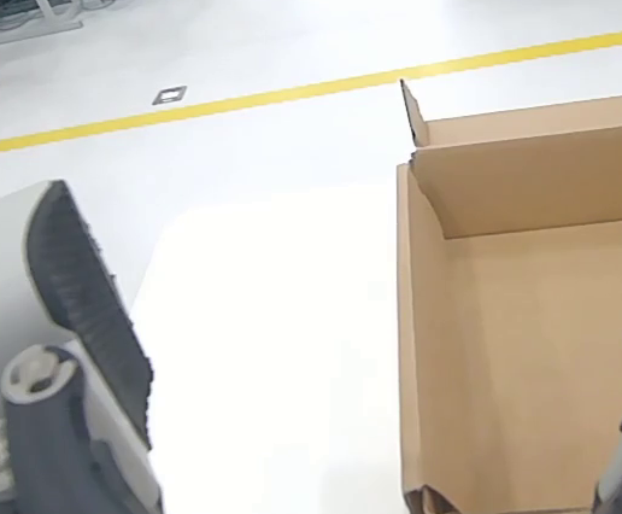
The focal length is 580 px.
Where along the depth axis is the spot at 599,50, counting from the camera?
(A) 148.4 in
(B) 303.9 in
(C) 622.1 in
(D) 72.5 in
D
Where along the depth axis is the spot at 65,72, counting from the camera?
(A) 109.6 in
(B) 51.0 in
A
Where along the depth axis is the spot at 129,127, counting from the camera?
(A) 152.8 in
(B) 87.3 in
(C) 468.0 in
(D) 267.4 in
B
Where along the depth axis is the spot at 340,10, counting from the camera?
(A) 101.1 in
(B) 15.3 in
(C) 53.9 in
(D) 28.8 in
A
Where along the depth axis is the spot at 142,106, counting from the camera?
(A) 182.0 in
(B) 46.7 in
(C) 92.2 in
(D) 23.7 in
C
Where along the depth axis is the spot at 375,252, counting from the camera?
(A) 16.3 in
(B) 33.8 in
A
